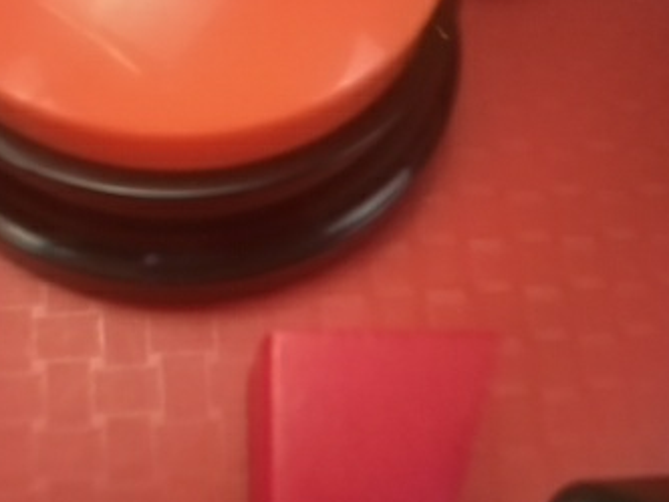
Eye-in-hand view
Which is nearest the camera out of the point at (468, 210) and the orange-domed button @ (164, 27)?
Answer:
The orange-domed button @ (164, 27).
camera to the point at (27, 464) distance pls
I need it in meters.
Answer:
0.087m.
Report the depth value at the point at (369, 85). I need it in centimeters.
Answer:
8.3cm.
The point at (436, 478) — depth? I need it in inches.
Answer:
2.8in.
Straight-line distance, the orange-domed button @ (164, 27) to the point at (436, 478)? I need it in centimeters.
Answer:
5.9cm.
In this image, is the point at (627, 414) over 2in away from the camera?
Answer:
Yep.
